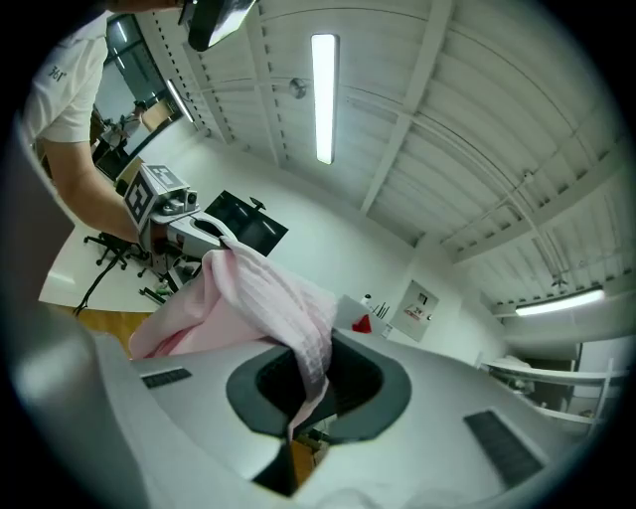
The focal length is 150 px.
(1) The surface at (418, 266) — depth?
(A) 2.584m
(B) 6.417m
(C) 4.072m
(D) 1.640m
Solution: (D) 1.640m
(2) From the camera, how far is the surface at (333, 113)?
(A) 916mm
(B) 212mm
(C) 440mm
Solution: (A) 916mm
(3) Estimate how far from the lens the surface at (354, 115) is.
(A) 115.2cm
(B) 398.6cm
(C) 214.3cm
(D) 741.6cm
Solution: (A) 115.2cm
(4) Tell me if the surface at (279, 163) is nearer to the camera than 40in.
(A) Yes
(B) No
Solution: (B) No
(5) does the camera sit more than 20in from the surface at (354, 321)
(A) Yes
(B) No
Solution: (A) Yes
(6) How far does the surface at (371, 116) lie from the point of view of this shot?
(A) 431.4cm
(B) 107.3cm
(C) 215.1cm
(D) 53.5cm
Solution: (B) 107.3cm
